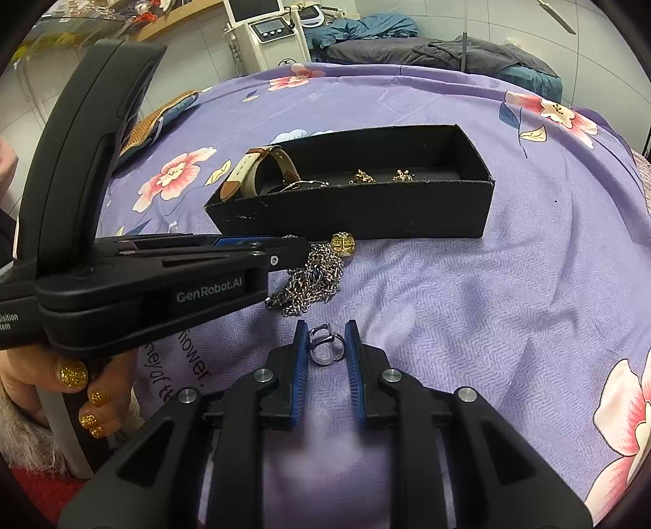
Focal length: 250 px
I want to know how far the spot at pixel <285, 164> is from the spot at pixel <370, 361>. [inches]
6.9 inches
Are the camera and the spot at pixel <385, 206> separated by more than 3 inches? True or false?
True
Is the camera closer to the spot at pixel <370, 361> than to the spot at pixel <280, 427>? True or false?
False
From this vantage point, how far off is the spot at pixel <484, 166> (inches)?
4.7 inches
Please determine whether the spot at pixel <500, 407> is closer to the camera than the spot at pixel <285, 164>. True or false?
True
